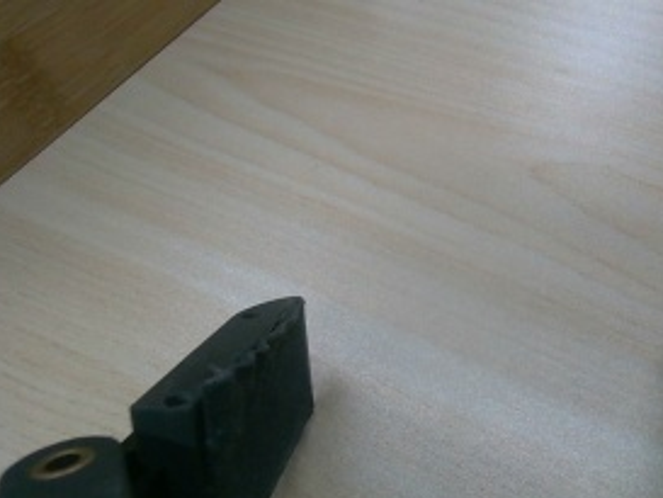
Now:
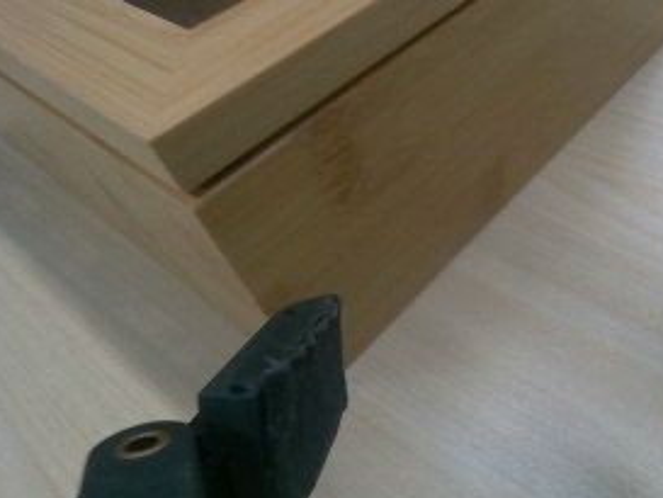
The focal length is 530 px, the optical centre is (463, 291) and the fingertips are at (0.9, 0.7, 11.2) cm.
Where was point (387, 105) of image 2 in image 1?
out of view
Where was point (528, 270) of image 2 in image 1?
[93, 197]
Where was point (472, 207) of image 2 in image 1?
out of view
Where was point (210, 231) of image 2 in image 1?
out of view
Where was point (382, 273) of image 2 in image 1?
out of view
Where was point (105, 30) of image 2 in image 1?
out of view
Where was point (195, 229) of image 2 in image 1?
out of view
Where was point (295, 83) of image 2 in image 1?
out of view
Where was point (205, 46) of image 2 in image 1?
out of view
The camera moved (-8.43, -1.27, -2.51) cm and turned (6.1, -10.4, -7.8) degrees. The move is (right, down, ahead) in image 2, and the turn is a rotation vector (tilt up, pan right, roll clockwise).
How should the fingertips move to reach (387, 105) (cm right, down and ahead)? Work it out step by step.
Match in image 1: out of view, so can't triangulate
Depth by eye ~ 11.7 cm
Right of the camera = (x - centre x) * depth / focal length = (387 - 463) * 11.7 / 530 = -1.7 cm
Down from the camera = (y - centre y) * depth / focal length = (105 - 291) * 11.7 / 530 = -4.1 cm
Offset = (right, down, depth) - fingertips = (-1.7, -4.1, 11.7) - (0.9, 0.7, 11.2) = (-2.6, -4.8, 0.5) cm
Between the fingers? no
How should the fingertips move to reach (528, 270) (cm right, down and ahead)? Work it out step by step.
Match in image 1: (93, 197)
Lens distortion: small
Without the rotation = (93, 197) rotated by (-6.1, 10.4, 7.8) degrees = (236, 223)
Disparity in x = 236 - 528 = -292 px
Pixels from centre = 236 - 463 = -227 px
Depth = (focal length * move right - pixels from centre * move ahead) / disparity = (530 * (-8.43) - (-227) * (-2.51)) / (-292) = (-4467.9 - 569.77) / (-292) = -5037.67 / (-292) = 17.3 cm
Right of the camera = (x - centre x) * depth / focal length = (528 - 463) * 17.3 / 530 = 2.1 cm
Down from the camera = (y - centre y) * depth / focal length = (270 - 291) * 17.3 / 530 = -0.7 cm
Offset = (right, down, depth) - fingertips = (2.1, -0.7, 17.3) - (0.9, 0.7, 11.2) = (1.2, -1.4, 6.1) cm
Between the fingers? no
